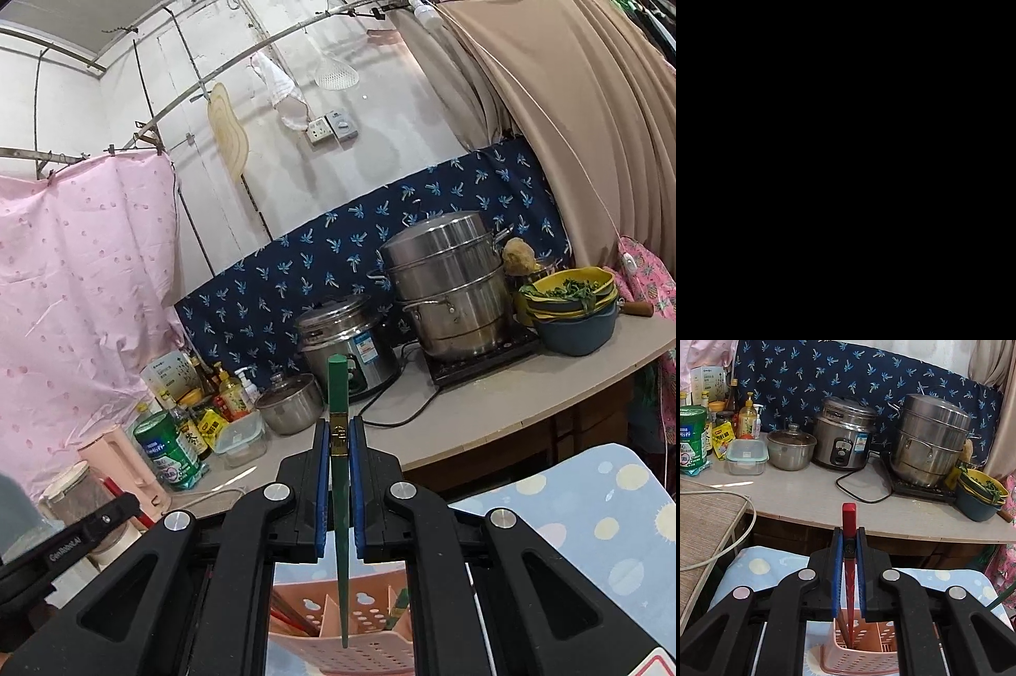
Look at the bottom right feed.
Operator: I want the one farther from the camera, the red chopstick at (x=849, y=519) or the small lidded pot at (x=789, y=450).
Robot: small lidded pot
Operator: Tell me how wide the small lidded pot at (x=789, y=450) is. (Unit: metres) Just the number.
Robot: 0.174
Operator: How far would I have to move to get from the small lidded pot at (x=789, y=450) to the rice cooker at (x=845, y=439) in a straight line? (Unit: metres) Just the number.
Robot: 0.203
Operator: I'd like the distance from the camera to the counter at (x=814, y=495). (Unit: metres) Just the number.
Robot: 0.653
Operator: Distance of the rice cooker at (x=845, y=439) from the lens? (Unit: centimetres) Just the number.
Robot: 76.9
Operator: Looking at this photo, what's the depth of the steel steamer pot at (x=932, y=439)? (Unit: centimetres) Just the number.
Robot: 68.7
